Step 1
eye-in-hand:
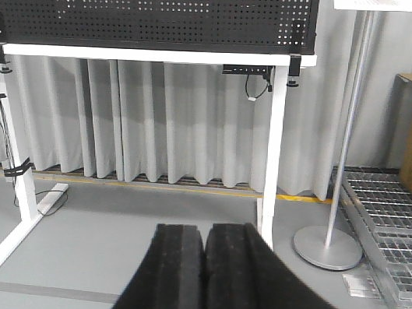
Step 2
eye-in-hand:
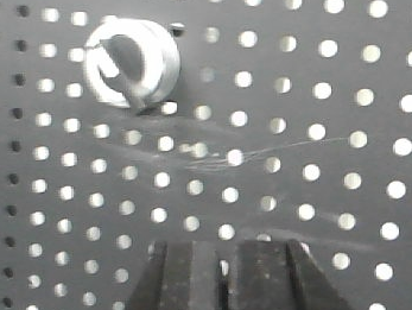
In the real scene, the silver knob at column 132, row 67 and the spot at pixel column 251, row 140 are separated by 0.06 meters, point to point.
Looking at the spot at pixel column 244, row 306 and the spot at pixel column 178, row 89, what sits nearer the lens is the spot at pixel column 244, row 306.
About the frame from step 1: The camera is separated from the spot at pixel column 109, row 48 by 1.13 meters.
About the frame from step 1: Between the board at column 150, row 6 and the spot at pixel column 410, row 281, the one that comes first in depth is the board at column 150, row 6.
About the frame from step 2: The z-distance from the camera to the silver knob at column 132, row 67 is 0.24 meters.
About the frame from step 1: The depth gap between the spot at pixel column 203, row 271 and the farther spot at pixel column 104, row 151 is 1.95 meters.
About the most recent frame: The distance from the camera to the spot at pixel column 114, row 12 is 0.26 meters.
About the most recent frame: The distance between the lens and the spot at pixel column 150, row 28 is 0.24 meters.
